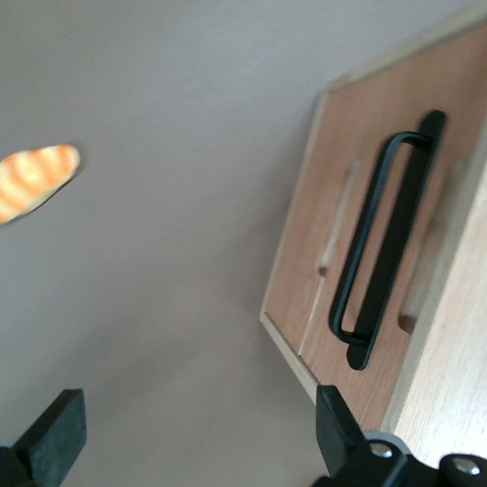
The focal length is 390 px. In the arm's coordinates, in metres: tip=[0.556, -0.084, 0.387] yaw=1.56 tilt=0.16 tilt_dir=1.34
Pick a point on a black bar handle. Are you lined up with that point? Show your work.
Black bar handle: at (425, 139)
Going straight down, the gripper lands at: (173, 232)
Gap right in the image ≈ 0.176 m
Gap up in the image ≈ 0.104 m
Image right, in the arm's axes = (cos(yaw), sin(yaw)) = (cos(1.56), sin(1.56)) = (0.011, 1.000)
Image up, in the arm's axes = (-sin(yaw), cos(yaw)) = (-1.000, 0.011)
Move = gap right × image right + gap up × image up = 0.176 × (0.011, 1.000) + 0.104 × (-1.000, 0.011) = (-0.102, 0.177) m
Target = tip + move = (0.556, -0.084) + (-0.102, 0.177) = (0.454, 0.093) m
Distance to move = √((-0.102)² + 0.177²) = 0.204 m
Lined up (within 0.02 m)? 0.204 ≥ 0.02, so no
